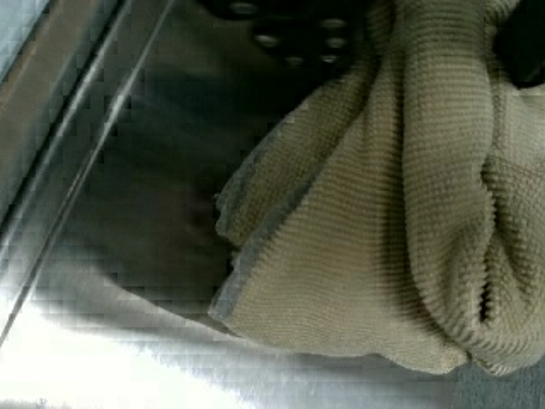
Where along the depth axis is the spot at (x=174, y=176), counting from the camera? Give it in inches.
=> 6.5
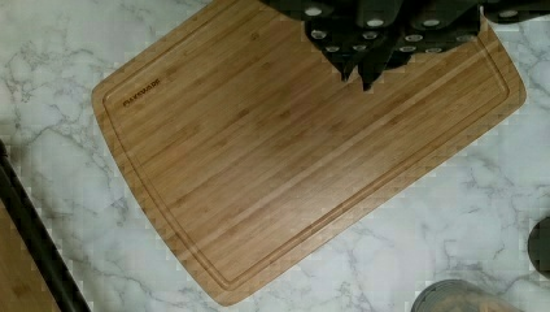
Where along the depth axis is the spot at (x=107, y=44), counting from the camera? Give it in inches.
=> 19.1
